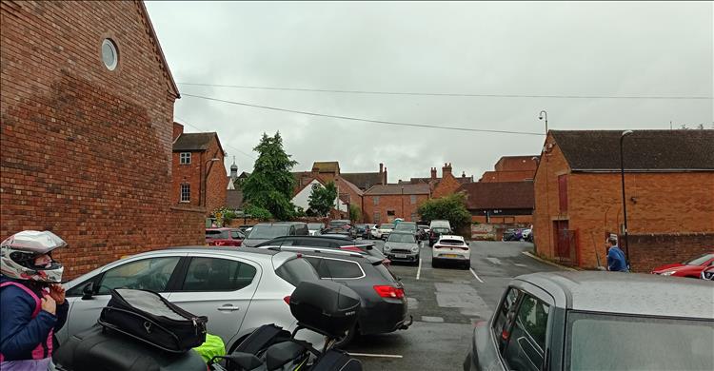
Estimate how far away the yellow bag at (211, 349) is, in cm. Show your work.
Opposite edges: (202, 357), (222, 338)
Real span ≈ 21.2 cm
Span in the image = √((222 − 202)² + (357 − 338)²) = 28 px
Focal length ≈ 450 px
Depth = focal length × real span / span in the image = 450 × 21.2 / 28 = 340.7 cm
